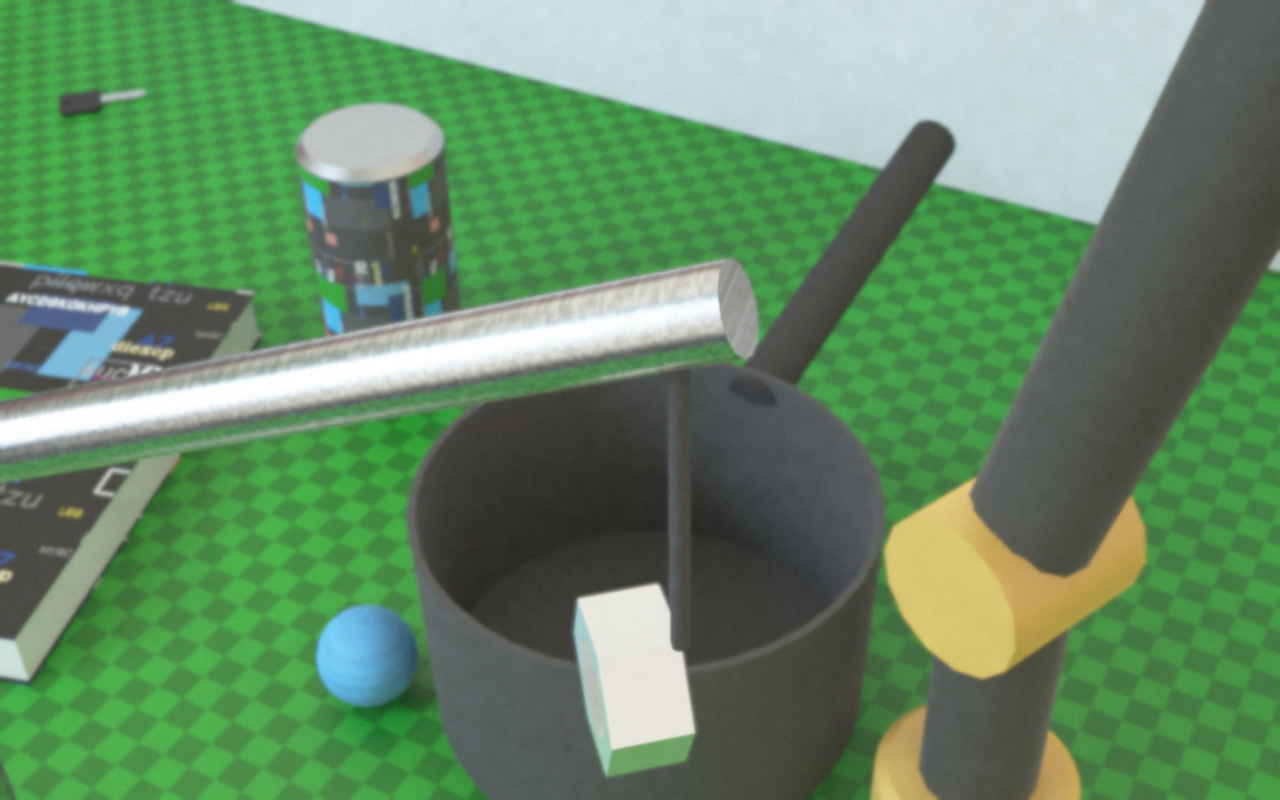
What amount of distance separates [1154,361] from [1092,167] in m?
0.50

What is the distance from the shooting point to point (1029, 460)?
1.496ft

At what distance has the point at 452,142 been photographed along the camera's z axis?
3.222 ft

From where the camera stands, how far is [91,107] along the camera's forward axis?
101.6 cm

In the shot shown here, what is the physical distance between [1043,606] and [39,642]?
1.310 ft

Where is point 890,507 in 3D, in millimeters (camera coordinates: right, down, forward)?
(109, 47, 730)

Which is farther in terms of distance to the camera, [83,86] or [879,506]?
[83,86]

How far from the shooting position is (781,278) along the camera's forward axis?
868mm

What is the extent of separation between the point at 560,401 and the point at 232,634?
164 mm

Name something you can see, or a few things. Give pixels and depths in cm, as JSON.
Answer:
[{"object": "nut", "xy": [633, 680], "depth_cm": 26.1}, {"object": "ball", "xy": [367, 655], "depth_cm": 62.3}]

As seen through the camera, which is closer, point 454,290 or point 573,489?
point 573,489

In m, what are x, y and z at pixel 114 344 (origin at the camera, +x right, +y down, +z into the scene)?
(-0.247, -0.026, 0.788)

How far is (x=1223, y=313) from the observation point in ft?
1.31

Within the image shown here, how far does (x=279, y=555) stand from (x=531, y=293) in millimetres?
215

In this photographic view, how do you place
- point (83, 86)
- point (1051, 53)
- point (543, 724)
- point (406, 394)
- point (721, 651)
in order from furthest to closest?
point (83, 86), point (1051, 53), point (721, 651), point (543, 724), point (406, 394)

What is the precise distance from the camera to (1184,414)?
776 mm

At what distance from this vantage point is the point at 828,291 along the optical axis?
0.68m

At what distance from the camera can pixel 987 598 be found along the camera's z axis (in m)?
0.48
